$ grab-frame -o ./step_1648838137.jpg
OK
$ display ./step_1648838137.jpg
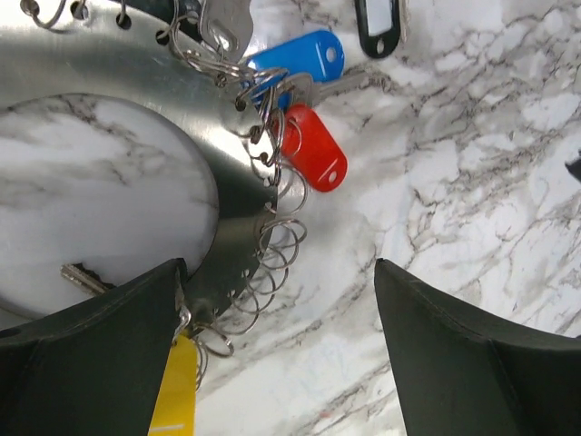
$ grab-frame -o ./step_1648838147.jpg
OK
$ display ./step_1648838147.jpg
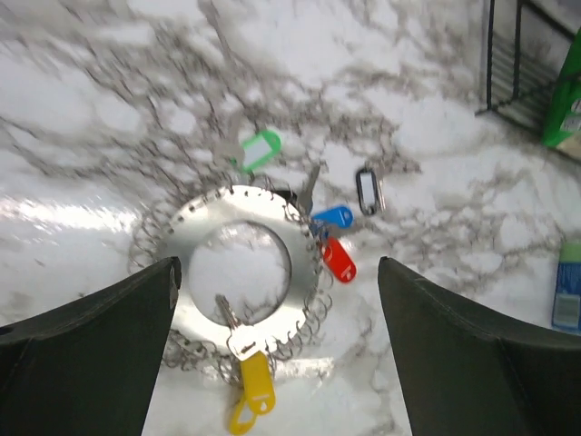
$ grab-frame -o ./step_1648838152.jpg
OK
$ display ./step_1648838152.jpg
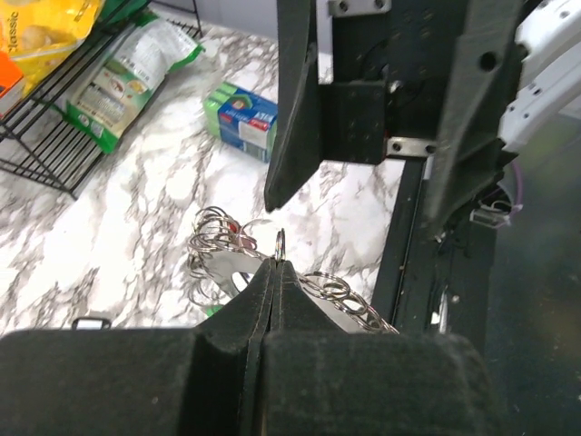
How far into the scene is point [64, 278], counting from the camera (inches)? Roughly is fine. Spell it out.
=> nineteen inches
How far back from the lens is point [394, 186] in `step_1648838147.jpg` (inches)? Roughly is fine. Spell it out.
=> fifteen inches
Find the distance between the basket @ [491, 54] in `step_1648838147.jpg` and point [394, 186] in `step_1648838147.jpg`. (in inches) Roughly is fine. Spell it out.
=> ten inches
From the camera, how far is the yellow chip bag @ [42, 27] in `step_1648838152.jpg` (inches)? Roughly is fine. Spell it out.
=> seventeen inches
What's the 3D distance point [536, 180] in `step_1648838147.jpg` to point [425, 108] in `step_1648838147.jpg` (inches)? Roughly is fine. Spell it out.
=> nine inches
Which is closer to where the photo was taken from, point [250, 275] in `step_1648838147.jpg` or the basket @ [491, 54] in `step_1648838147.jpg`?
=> point [250, 275] in `step_1648838147.jpg`
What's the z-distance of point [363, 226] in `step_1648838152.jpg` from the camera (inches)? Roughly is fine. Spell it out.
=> twenty-two inches
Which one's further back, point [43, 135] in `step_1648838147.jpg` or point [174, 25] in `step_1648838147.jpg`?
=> point [174, 25] in `step_1648838147.jpg`
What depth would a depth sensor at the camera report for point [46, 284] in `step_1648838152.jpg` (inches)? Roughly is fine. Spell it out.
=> nineteen inches
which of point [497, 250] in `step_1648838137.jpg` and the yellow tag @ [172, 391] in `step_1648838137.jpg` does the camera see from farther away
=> point [497, 250] in `step_1648838137.jpg`
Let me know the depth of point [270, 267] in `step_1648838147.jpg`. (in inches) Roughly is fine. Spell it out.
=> twelve inches
